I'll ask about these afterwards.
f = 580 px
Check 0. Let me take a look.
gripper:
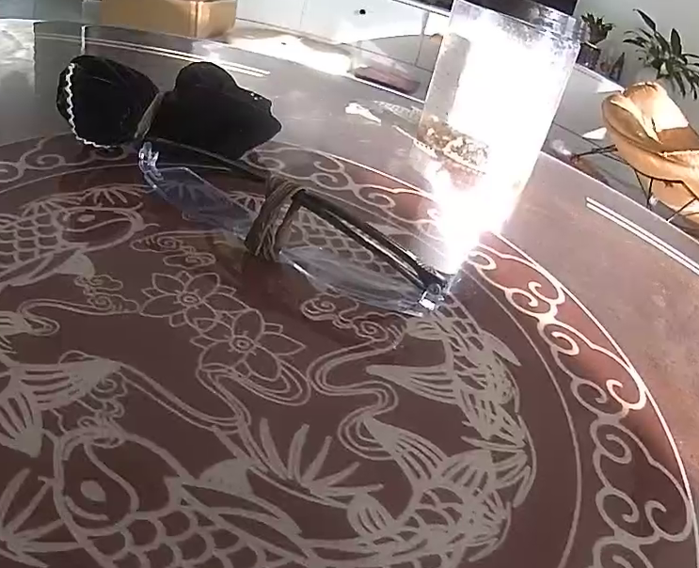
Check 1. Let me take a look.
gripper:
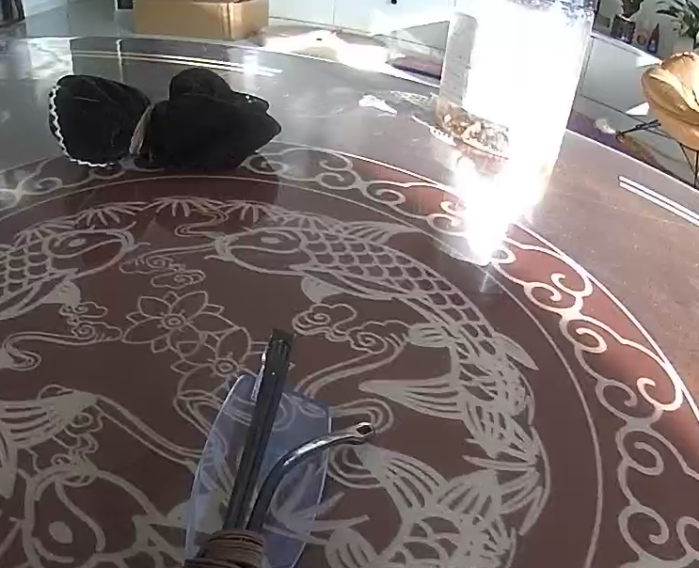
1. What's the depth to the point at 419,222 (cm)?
About 22.9 cm from the camera.
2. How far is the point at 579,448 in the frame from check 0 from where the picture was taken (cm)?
Roughly 16.0 cm from the viewpoint.
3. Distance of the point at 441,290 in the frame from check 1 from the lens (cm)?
Approximately 19.3 cm.
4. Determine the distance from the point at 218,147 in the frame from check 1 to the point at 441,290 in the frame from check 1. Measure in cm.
Looks like 12.0 cm.
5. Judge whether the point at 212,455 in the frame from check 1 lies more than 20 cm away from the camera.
No.
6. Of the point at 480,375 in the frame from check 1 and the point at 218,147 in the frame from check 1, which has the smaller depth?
Should be the point at 480,375 in the frame from check 1.
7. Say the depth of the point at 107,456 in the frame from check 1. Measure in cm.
The camera is 12.2 cm from the point at 107,456 in the frame from check 1.
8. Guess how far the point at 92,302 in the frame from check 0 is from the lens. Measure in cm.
16.1 cm, roughly.
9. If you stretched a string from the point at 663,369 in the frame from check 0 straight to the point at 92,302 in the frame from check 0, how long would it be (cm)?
It's about 21.5 cm.
